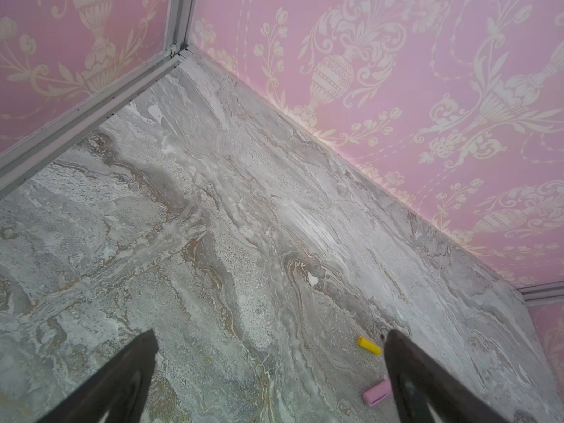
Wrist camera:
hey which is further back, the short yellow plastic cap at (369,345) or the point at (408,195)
The point at (408,195) is deeper.
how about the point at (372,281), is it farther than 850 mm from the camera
No
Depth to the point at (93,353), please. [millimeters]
The point at (93,353) sits about 220 mm away.
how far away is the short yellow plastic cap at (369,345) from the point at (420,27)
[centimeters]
They're about 49.9 cm apart.
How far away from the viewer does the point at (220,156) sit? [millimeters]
I'd say 403 mm.
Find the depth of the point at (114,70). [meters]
The point at (114,70) sits about 0.395 m away.
